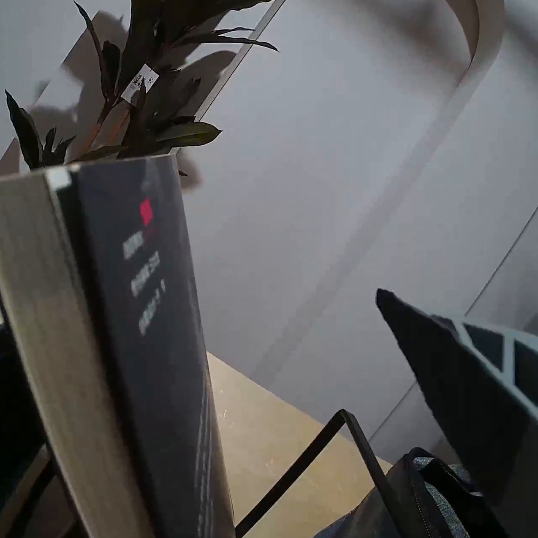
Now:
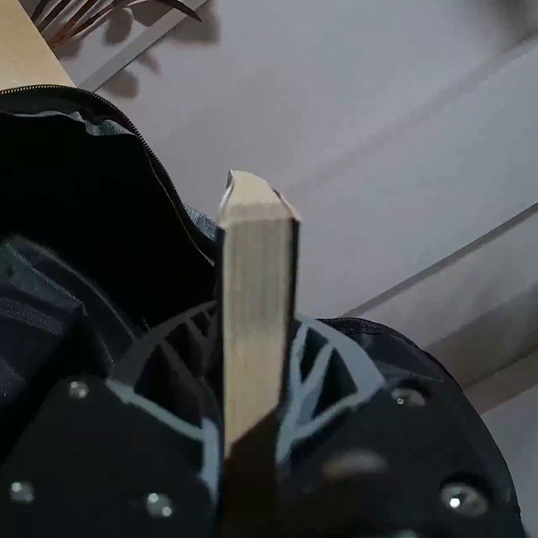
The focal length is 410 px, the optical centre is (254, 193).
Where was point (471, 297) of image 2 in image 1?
[513, 312]
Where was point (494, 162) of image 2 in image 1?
[486, 194]
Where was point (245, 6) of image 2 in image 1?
[220, 146]
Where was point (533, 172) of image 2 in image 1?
[521, 187]
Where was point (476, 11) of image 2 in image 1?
[412, 71]
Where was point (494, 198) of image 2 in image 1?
[499, 224]
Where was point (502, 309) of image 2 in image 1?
out of view
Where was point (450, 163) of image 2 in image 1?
[450, 210]
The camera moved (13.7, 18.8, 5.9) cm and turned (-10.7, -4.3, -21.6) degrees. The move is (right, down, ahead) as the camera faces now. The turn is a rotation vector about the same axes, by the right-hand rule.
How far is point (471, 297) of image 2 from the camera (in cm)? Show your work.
In image 1: (513, 312)
Lens distortion: too large to triangulate
Depth by eye: about 173.4 cm
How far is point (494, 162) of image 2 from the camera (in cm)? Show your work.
In image 1: (486, 194)
Lens distortion: too large to triangulate
Depth by eye: about 139.2 cm
